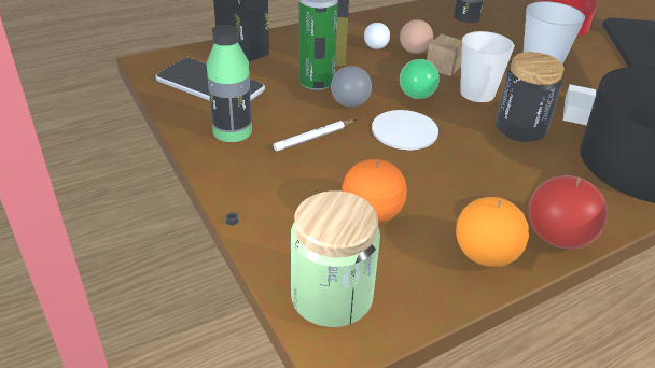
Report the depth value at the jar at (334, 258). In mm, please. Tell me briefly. That's 510mm.
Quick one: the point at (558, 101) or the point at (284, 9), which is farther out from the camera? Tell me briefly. I'd go with the point at (284, 9).
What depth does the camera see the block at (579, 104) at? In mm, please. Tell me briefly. 837mm from the camera.
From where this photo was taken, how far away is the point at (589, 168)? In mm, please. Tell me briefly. 762mm from the camera.
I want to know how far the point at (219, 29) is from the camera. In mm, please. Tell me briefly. The camera is 714mm from the point at (219, 29).
